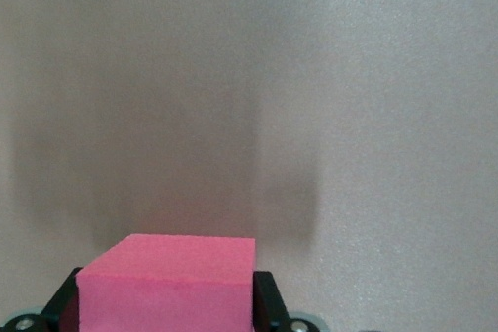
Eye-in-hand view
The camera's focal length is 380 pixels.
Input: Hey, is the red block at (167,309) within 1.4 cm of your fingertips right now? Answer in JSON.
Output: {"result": false}
